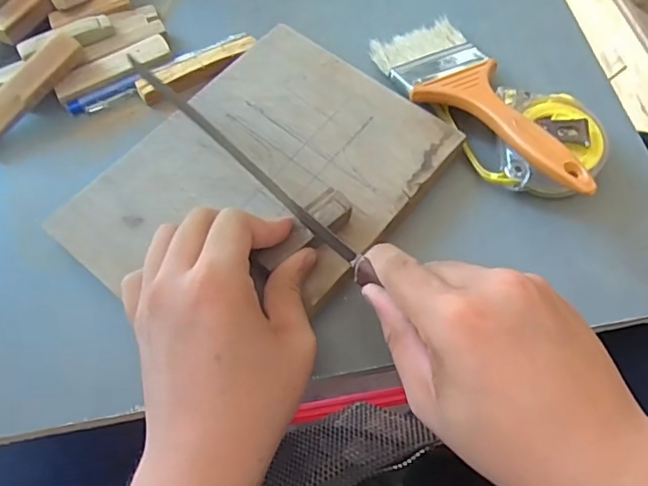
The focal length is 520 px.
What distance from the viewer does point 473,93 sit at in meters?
0.339

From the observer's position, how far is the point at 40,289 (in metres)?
0.377

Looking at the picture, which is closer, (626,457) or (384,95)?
(626,457)

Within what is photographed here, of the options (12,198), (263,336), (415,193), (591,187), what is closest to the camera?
(263,336)

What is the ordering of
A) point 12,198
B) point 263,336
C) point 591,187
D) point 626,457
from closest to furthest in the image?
point 626,457
point 263,336
point 591,187
point 12,198

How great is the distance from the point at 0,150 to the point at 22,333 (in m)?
0.125

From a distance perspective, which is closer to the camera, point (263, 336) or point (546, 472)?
point (546, 472)

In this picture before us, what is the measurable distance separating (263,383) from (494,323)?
0.100m

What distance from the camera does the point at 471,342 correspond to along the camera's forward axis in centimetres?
19.7

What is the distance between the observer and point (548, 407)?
0.194 meters

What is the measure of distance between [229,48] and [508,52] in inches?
8.20

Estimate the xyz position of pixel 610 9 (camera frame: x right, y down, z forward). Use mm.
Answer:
(368, -301, 673)

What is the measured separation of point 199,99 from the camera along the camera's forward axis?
356 millimetres

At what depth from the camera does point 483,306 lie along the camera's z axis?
20.1 cm

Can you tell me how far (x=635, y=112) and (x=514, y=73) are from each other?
357 mm

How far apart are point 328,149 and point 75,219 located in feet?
0.526

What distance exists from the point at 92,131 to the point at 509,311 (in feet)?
1.030

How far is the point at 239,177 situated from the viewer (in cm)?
32.0

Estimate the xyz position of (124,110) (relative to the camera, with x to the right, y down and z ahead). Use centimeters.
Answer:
(-14.4, -9.5, 37.7)

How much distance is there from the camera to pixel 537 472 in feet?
0.654

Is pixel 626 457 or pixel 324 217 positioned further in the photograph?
pixel 324 217

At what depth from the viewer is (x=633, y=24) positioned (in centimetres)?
65.5

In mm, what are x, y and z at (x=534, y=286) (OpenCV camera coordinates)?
(84, 17, 209)
